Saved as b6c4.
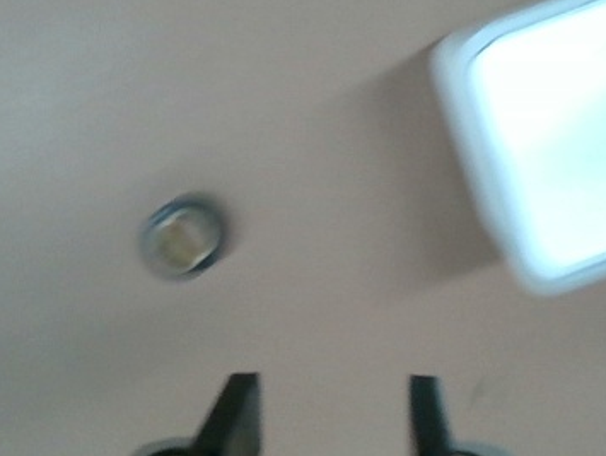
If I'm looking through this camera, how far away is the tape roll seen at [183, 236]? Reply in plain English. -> 18.9 inches from the camera.
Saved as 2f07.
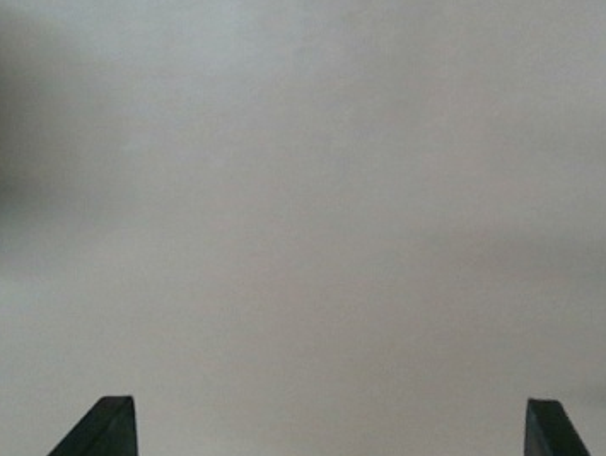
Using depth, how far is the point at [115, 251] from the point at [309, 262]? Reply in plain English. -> 6.9 inches
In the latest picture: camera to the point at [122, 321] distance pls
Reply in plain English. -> Maybe 24.5 inches.
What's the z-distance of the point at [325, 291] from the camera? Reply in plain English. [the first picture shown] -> It's about 19.2 inches away.
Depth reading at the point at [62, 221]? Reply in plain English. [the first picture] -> Depth: 19.0 inches.
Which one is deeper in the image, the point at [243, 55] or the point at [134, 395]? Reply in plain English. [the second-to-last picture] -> I think the point at [134, 395].
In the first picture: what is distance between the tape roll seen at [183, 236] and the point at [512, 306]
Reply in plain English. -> My estimate is 9.7 inches.
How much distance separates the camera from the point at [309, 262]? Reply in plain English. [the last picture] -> Depth: 22.6 inches.
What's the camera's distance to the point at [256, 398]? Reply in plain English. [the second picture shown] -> It's 24.3 inches away.
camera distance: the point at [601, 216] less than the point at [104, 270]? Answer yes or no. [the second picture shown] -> Yes
